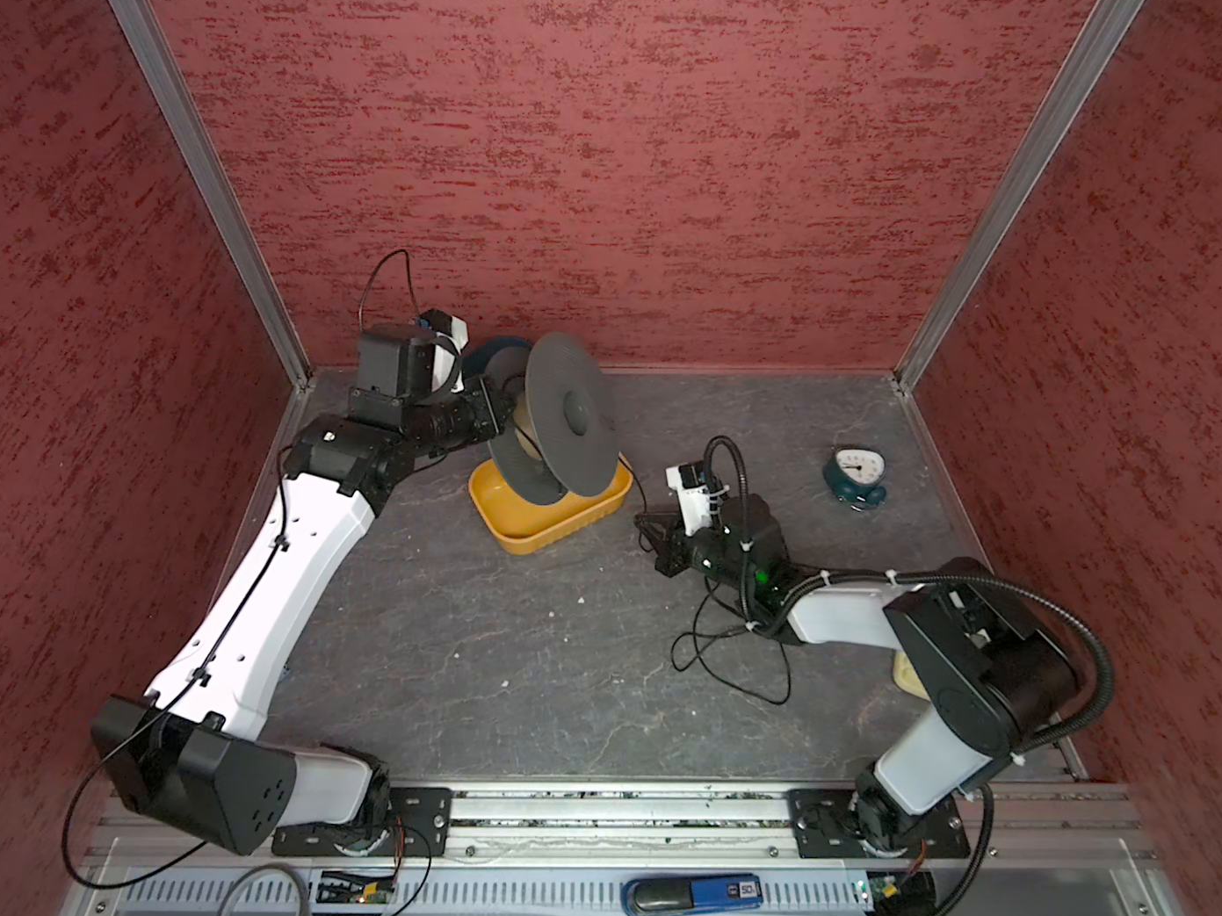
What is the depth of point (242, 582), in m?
0.448
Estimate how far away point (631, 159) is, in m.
0.928
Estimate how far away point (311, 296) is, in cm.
113.9
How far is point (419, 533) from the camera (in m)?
1.020
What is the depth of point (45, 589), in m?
0.680
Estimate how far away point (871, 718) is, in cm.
84.1
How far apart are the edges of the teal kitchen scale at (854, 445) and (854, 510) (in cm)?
11.0
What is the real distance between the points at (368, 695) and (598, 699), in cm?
31.1
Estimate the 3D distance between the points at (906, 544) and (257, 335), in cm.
115.9
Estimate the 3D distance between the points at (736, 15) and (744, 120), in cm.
13.5
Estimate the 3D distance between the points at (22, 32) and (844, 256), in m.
1.097
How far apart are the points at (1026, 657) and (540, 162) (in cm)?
82.7
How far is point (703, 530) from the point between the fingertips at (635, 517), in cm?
11.4
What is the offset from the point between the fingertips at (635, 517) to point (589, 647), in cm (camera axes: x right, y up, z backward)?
-6.7, -18.2, 1.0
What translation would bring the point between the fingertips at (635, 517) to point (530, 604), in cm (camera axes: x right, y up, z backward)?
-15.3, -13.3, -3.2
